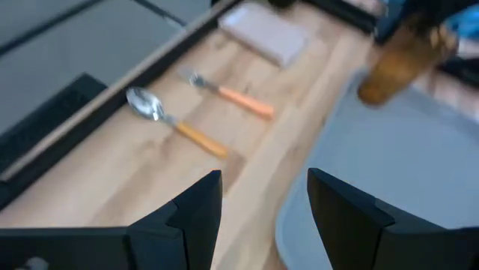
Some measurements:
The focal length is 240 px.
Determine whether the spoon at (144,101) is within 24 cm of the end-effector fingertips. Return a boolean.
False
